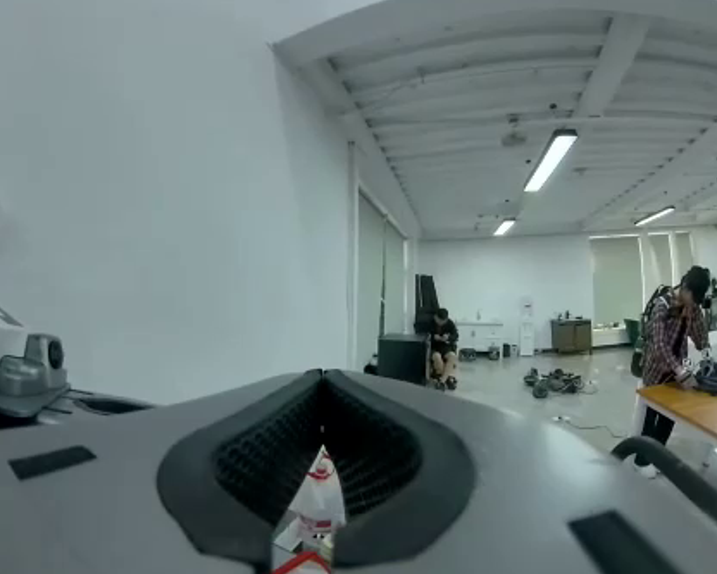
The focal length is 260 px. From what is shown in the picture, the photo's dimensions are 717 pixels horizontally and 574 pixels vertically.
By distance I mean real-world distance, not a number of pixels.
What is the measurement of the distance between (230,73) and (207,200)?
553mm

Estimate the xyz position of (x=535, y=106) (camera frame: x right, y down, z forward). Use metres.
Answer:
(1.483, -1.377, 1.605)

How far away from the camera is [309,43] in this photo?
929mm

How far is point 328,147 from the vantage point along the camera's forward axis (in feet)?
5.196

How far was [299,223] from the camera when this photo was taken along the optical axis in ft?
4.239

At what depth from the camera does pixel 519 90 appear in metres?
1.459

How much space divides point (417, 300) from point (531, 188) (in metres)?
3.166

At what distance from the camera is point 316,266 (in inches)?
58.77

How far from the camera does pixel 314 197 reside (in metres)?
1.433

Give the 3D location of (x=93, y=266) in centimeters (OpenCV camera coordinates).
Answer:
(-62.0, -2.3, 43.7)

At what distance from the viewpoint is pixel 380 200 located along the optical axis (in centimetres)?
311.2

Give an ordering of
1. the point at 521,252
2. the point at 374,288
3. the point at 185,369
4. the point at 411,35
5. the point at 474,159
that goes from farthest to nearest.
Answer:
1. the point at 521,252
2. the point at 374,288
3. the point at 474,159
4. the point at 411,35
5. the point at 185,369

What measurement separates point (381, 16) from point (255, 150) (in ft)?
2.793

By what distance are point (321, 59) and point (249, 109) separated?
760 mm

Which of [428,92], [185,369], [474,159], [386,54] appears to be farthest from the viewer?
[474,159]

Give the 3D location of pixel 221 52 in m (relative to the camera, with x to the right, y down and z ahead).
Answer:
(-0.514, -0.890, 0.667)

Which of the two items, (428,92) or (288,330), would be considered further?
(428,92)

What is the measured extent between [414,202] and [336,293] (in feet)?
9.232

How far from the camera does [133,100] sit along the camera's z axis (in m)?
0.438

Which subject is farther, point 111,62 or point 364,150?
point 364,150

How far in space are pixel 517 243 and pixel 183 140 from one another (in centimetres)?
594.3

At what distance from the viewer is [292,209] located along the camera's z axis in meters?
1.227

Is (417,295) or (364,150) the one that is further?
(417,295)
